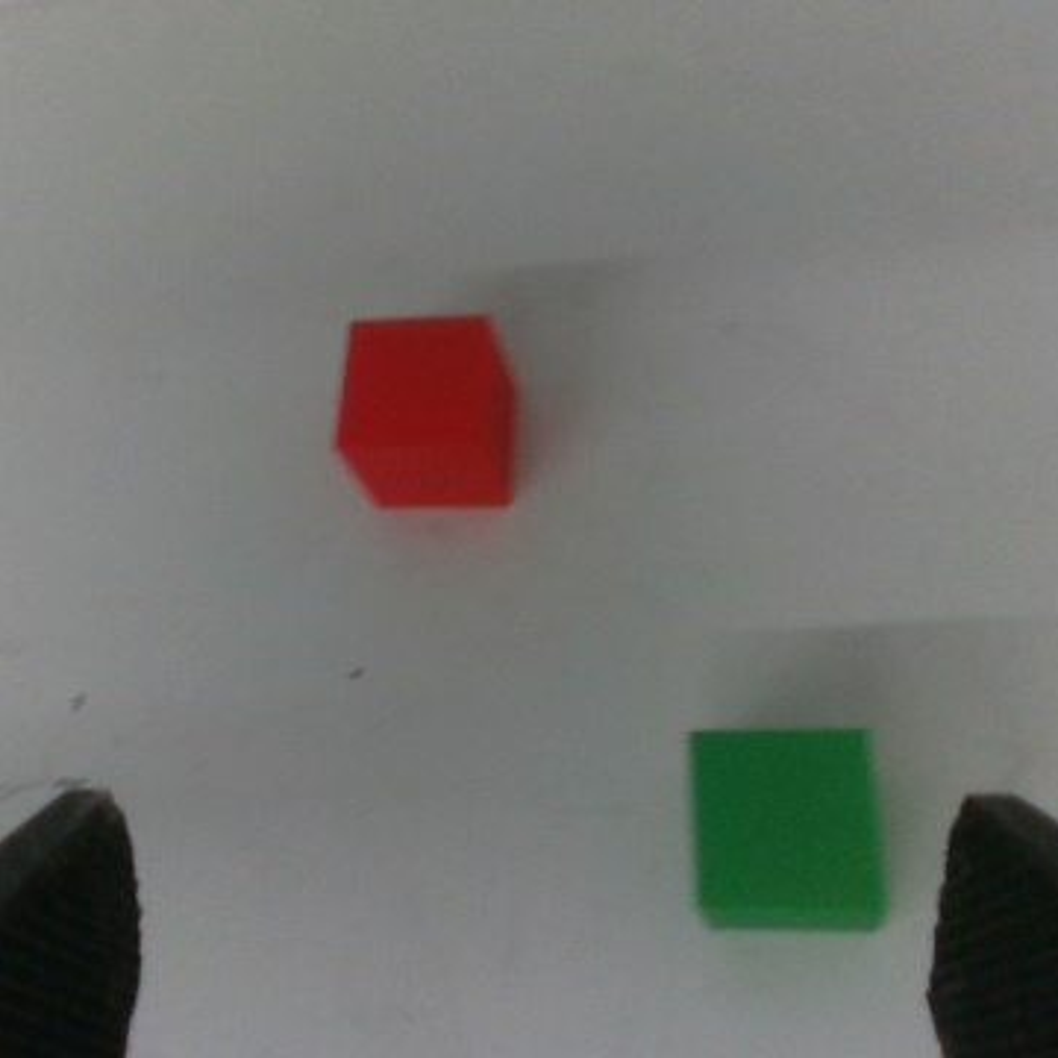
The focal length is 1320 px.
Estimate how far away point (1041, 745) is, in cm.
39.0
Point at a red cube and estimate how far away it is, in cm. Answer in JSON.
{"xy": [427, 412], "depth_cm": 43.1}
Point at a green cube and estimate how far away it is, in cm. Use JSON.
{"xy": [786, 830], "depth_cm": 35.2}
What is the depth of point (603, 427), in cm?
47.0
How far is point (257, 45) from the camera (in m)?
0.59
